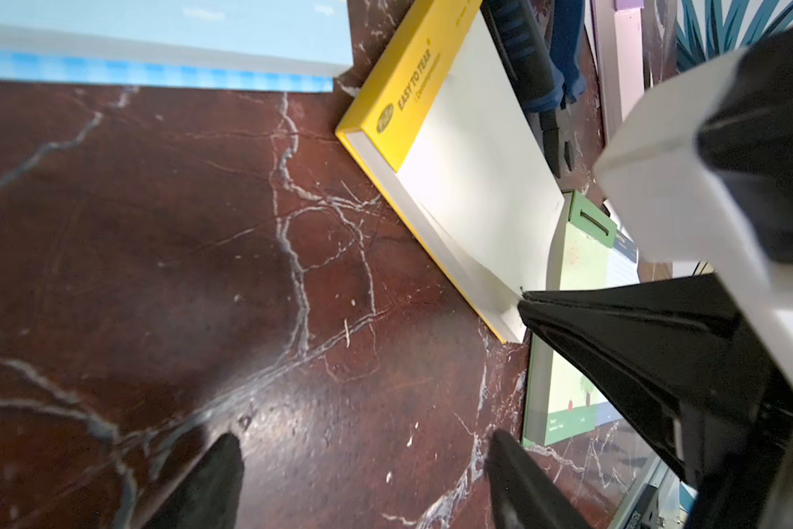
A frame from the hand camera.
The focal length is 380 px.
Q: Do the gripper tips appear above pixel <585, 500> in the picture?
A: Yes.
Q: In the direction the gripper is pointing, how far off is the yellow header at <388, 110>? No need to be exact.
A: ~3 in.
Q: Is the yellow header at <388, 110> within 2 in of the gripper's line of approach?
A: No.
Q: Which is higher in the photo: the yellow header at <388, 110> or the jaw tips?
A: The yellow header at <388, 110>.
